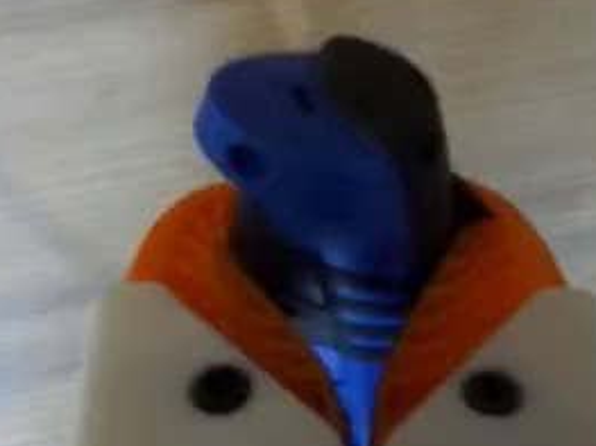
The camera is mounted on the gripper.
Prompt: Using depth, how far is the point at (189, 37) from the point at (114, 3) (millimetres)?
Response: Approx. 24 millimetres.

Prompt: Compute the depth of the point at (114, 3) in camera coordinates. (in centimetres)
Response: Approx. 24.7 centimetres.

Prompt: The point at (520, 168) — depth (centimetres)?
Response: Approx. 27.5 centimetres.

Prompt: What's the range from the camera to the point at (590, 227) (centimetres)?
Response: Approx. 28.5 centimetres.

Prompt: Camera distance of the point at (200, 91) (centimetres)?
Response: Approx. 25.8 centimetres.

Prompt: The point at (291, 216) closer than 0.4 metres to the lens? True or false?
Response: True.

